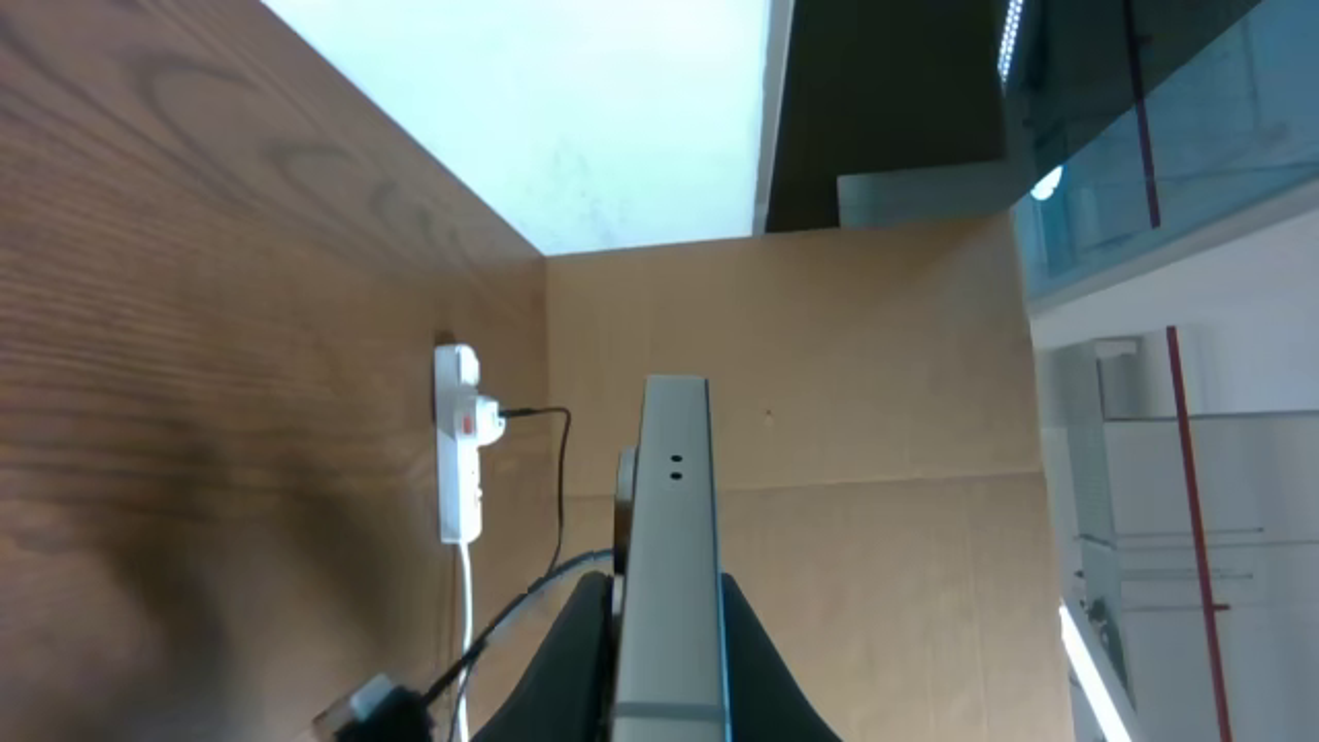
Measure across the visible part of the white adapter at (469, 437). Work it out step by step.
Physical size ≈ 21.0 cm
Endpoints: (467, 346), (473, 538)
Size in the image = √((473 − 467)² + (538 − 346)²) = 192 px
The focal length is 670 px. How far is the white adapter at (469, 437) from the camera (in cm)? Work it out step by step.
Depth = focal length × physical size ÷ size in the image = 670 × 21.0 ÷ 192 = 73.3 cm
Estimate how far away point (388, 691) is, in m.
0.334
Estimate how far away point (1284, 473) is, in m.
2.522
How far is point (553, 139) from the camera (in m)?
0.733
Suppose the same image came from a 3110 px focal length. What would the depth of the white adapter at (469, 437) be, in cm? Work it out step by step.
Depth = focal length × physical size ÷ size in the image = 3110 × 21.0 ÷ 192 = 340.2 cm
